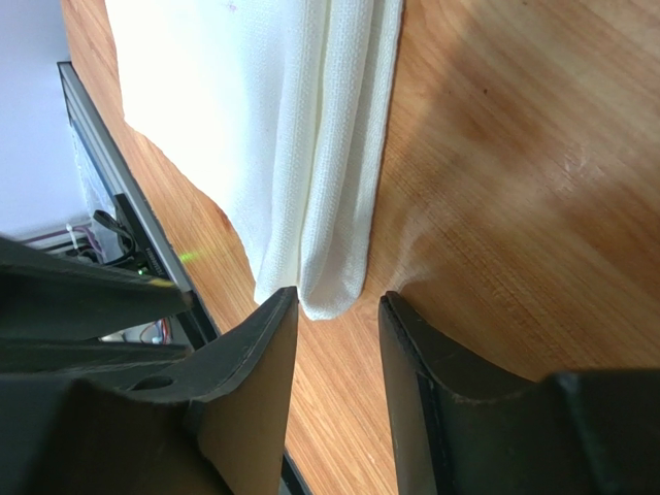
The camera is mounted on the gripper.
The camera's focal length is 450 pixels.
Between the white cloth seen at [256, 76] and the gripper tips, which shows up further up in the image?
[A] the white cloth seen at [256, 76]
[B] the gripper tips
A
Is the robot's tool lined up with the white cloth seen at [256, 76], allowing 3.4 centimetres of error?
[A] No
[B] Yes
A
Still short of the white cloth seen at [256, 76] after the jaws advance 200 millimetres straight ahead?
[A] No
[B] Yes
A
